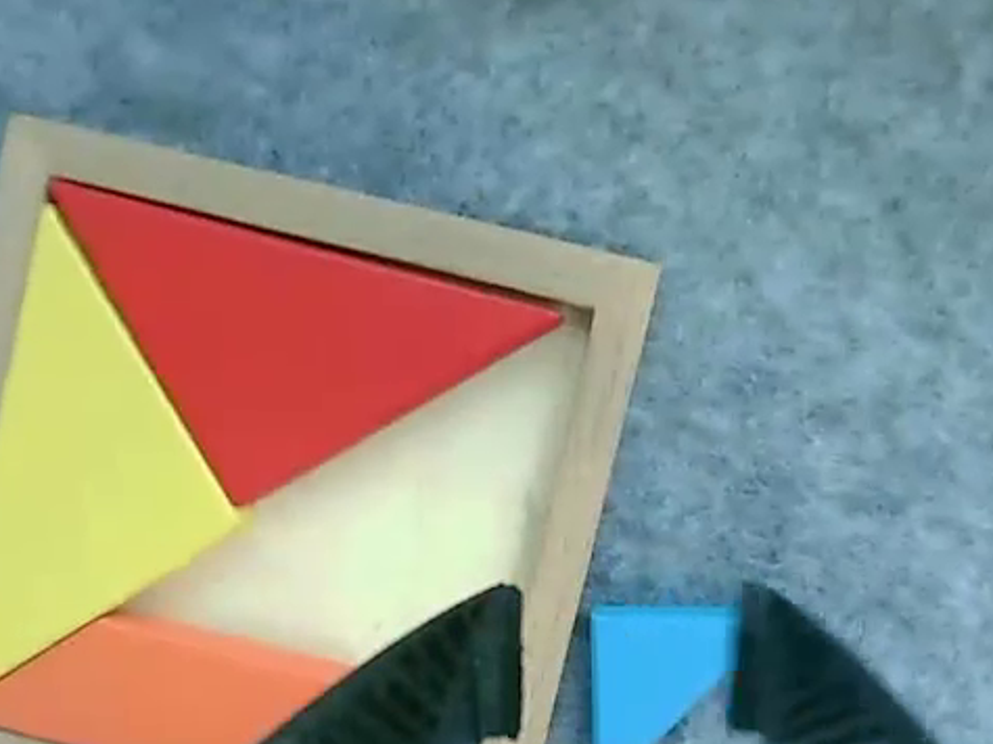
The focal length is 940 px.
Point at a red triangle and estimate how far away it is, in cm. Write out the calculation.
Pixel: (287, 347)
Opposite edges: (241, 505), (308, 242)
Apparent span = √((308 - 241)² + (505 - 242)²) = 271 px
Actual span ≈ 4.8 cm
Distance from the camera = focal length × actual span / apparent span = 940 × 4.8 / 271 = 16.6 cm
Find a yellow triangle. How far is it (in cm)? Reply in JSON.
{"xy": [101, 494], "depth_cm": 16.9}
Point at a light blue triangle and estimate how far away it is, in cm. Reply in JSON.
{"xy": [657, 657], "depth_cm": 16.7}
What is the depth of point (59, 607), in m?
0.170
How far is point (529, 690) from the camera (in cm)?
16.9
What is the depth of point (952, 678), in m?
0.170
